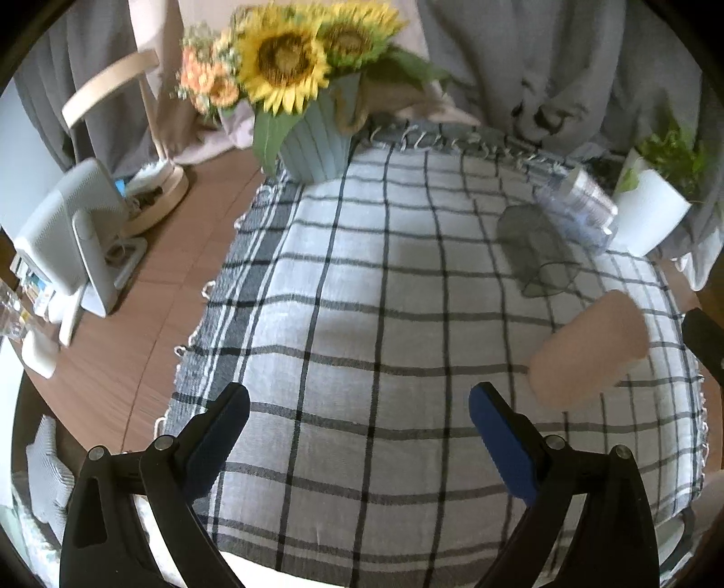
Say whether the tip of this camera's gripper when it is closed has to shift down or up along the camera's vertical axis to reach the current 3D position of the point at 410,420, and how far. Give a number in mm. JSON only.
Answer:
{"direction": "down", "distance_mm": 54}

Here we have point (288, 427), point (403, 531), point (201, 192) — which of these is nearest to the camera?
point (403, 531)

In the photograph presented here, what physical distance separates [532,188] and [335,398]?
1.388ft

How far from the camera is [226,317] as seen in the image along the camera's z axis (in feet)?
0.84

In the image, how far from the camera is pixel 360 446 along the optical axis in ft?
0.64

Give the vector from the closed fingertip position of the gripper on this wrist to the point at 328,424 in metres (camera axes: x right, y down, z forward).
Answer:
(-0.024, 0.058, 0.074)

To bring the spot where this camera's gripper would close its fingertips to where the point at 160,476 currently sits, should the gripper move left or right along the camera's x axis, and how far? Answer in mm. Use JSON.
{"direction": "left", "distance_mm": 51}

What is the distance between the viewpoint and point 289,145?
0.31m

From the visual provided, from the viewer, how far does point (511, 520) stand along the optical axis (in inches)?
5.84

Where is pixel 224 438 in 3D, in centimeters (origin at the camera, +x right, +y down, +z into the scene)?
(-4.6, 4.5, 7.9)

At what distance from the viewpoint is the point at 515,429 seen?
7.1 centimetres

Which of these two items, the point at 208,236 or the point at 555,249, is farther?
the point at 208,236

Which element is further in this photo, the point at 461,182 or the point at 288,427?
the point at 461,182

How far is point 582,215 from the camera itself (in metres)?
0.30

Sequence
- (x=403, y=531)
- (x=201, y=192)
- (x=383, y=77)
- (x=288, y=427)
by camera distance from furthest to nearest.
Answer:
(x=201, y=192)
(x=383, y=77)
(x=288, y=427)
(x=403, y=531)

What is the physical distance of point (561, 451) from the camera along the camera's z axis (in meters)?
0.06

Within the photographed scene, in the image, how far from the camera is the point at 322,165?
0.35m

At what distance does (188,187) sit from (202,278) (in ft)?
0.87

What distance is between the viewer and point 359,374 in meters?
0.23

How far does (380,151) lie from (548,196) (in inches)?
11.11

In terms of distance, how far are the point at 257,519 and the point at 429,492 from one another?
0.448 ft

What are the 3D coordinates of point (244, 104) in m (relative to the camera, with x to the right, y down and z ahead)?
(-0.232, -0.408, 0.417)

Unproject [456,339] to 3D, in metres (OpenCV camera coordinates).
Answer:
(0.087, 0.029, 0.237)

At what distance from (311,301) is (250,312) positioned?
64mm

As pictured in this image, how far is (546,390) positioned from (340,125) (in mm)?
364

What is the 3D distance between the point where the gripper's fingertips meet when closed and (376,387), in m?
0.09

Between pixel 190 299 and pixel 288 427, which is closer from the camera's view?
pixel 288 427
